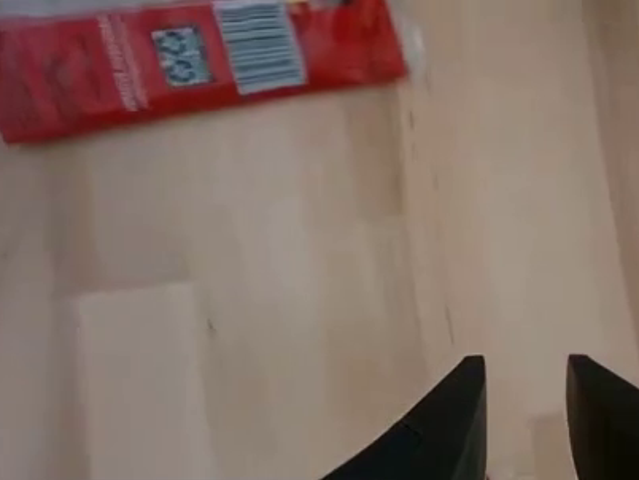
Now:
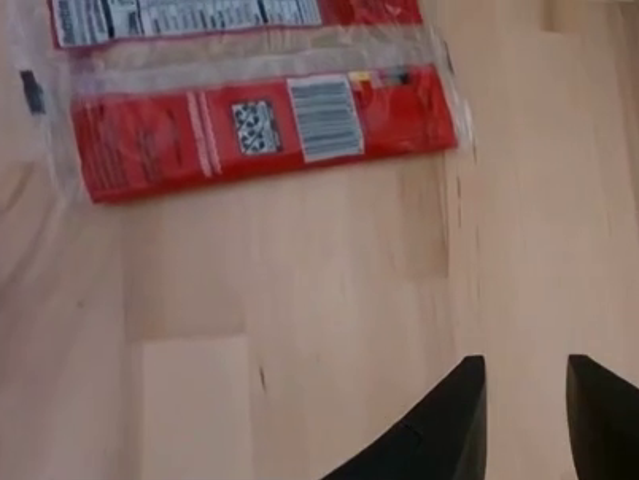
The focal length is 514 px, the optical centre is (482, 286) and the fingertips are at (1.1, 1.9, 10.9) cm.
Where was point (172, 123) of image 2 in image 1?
[85, 51]
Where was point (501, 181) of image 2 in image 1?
[458, 113]
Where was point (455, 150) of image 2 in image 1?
[406, 79]
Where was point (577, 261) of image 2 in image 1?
[543, 203]
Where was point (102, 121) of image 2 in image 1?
[3, 50]
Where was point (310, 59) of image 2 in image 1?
out of view
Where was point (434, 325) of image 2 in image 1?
[392, 270]
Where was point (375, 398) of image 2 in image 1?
[336, 351]
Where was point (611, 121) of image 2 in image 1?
[575, 48]
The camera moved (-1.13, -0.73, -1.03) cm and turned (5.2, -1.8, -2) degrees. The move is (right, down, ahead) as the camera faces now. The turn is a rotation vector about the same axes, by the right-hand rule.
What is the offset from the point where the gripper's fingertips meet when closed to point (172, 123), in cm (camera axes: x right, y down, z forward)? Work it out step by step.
Same point in image 1: (85, 51)
Lens distortion: small
With the camera's turn undone = (85, 51) rotated by (-5.2, 1.8, 2) degrees = (131, 97)
Disparity in x = 131 - 172 = -41 px
Pixels from centre = 131 - 482 = -351 px
Depth = (focal length * move right - pixels from centre * move ahead) / disparity = (514 * (-1.13) - (-351) * (-1.03)) / (-41) = (-580.82 - 361.53) / (-41) = -942.35 / (-41) = 23.0 cm
Right of the camera: about -14.0 cm
Down from the camera: about -7.4 cm
From the fingertips = (right, down, depth) - fingertips = (-14.0, -7.4, 23.0) - (1.1, 1.9, 10.9) = (-15.1, -9.3, 12.1) cm
If I closed now, would that point be between the fingertips? no
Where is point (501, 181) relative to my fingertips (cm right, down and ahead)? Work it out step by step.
Same point in image 1: (458, 113)
Lens distortion: small
With the camera's turn undone = (458, 113) rotated by (-5.2, 1.8, 2) degrees = (480, 163)
Disparity in x = 480 - 501 = -21 px
Pixels from centre = 480 - 482 = -2 px
Depth = (focal length * move right - pixels from centre * move ahead) / disparity = (514 * (-1.13) - (-2) * (-1.03)) / (-21) = (-580.82 - 2.06) / (-21) = -582.88 / (-21) = 27.8 cm
Right of the camera = (x - centre x) * depth / focal length = (501 - 482) * 27.8 / 514 = 1.0 cm
Down from the camera = (y - centre y) * depth / focal length = (181 - 286) * 27.8 / 514 = -5.7 cm
From the fingertips = (right, down, depth) - fingertips = (1.0, -5.7, 27.8) - (1.1, 1.9, 10.9) = (-0.1, -7.6, 16.9) cm
If I closed now, would that point be between the fingertips? no
